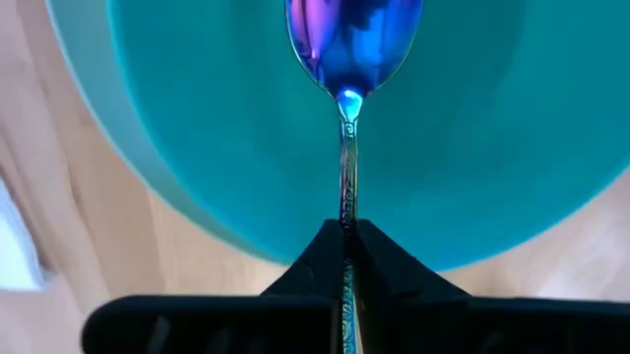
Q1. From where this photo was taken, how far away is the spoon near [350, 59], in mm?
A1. From the lens, the spoon near [350, 59] is about 107 millimeters away.

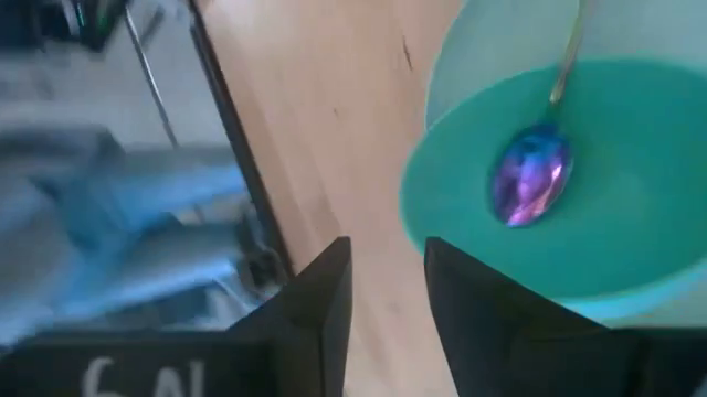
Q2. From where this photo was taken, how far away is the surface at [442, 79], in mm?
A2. From the lens, the surface at [442, 79] is about 265 millimeters away.

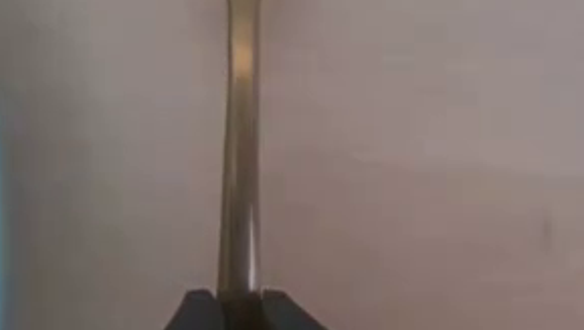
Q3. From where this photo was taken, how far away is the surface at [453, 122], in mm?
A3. From the lens, the surface at [453, 122] is about 134 millimeters away.

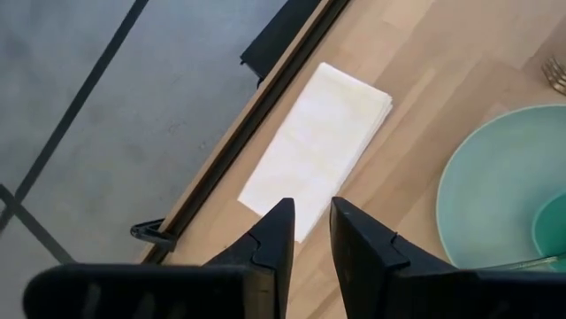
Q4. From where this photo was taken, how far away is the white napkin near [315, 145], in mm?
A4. From the lens, the white napkin near [315, 145] is about 410 millimeters away.

